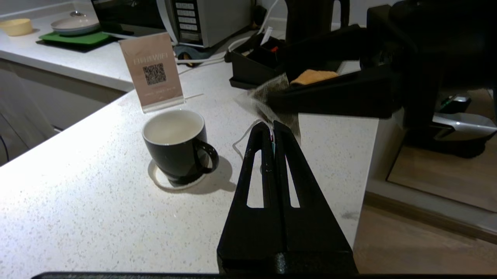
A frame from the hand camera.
To fit around the QR-code sign, the fingers should spread 1.7 in.
From the image, the width of the black cup is estimated at 3.3 in.
The estimated length of the black cup is 4.6 in.
Of the pair the black cup and the QR-code sign, the one farther out is the QR-code sign.
